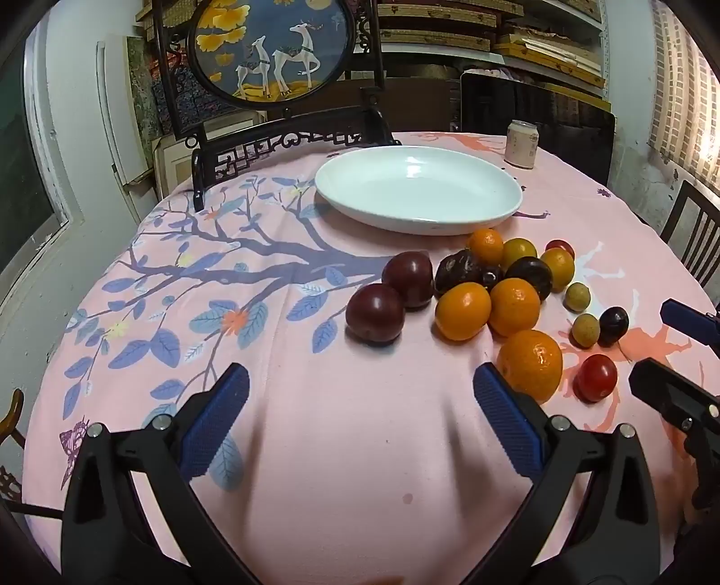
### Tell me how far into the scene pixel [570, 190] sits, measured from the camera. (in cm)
About 36.1cm from the camera.

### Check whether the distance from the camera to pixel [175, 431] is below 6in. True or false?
true

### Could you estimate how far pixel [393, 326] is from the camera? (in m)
I'd estimate 0.170m.

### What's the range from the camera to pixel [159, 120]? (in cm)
Its depth is about 102.1cm.

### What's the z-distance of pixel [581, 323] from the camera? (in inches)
It's 6.2in away.

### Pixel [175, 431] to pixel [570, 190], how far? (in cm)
~56.3cm

